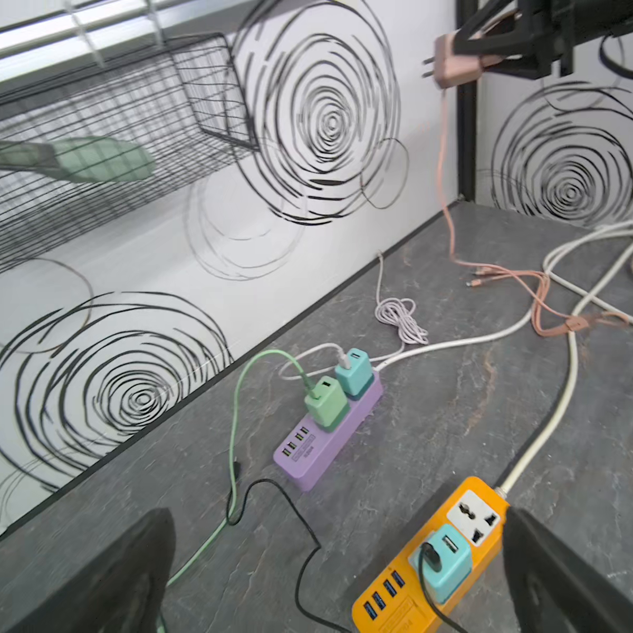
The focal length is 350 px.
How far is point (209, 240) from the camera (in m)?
0.531
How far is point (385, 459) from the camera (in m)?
0.405
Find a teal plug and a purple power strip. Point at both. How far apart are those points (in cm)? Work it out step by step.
Teal plug: at (357, 376), depth ~ 41.5 cm
Purple power strip: at (307, 451), depth ~ 40.1 cm
Offset across the image ~ 9.6 cm
Depth offset = 41.5 - 40.1 = 1.4 cm
Straight-line distance = sqrt(offset across the image**2 + depth offset**2) = sqrt(9.6**2 + 1.4**2) = 9.7 cm
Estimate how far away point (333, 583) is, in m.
0.332
